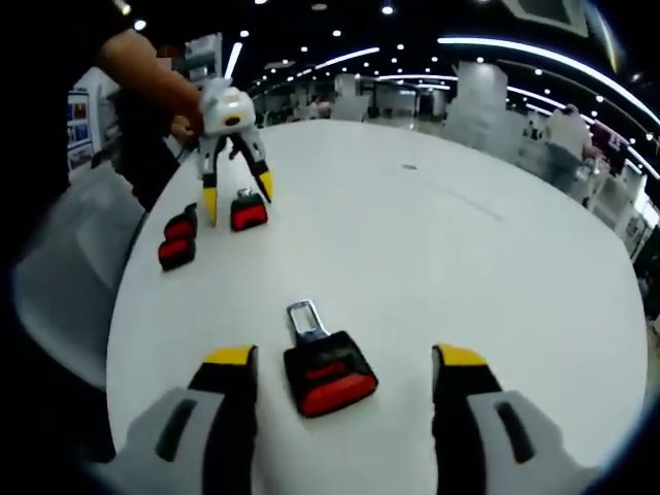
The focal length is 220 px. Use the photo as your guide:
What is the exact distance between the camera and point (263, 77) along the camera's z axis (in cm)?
412.4

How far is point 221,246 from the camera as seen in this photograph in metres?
0.256

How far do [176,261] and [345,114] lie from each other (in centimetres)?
159.3

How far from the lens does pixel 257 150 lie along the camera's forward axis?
293 millimetres

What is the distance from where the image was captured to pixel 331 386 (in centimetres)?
10.9

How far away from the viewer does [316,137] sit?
0.807 m

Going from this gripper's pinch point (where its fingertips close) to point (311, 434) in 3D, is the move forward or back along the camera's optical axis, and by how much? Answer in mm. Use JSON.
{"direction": "back", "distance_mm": 21}

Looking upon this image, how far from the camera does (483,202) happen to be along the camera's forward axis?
1.148ft

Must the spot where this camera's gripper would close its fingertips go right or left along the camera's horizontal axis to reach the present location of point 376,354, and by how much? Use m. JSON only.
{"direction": "right", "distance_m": 0.027}

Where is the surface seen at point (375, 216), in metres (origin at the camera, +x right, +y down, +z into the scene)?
(0.057, -0.053, 0.305)

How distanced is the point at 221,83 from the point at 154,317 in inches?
12.03

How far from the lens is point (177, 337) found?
0.151 m

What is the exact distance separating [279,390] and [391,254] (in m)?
0.180

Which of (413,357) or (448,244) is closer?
(413,357)

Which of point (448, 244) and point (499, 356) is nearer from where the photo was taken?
point (499, 356)

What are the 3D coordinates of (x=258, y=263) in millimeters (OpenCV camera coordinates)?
(-86, 12, 230)

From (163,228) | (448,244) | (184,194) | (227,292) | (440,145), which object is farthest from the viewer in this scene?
(440,145)

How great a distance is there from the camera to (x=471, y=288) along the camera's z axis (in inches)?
7.80

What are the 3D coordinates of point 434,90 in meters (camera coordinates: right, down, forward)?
(2.362, -3.894, 3.728)

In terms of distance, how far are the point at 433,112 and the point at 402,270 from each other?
5.651 m

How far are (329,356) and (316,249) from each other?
5.70 inches

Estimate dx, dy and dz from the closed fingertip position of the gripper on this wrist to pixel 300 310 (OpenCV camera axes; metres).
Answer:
(-0.035, -0.011, 0.057)

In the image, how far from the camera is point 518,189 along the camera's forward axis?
441 mm

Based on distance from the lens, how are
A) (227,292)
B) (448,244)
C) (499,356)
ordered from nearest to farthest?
(499,356) < (227,292) < (448,244)

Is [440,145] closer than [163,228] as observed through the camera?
No

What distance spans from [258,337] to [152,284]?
17.6 centimetres

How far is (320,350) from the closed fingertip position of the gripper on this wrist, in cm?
1.4
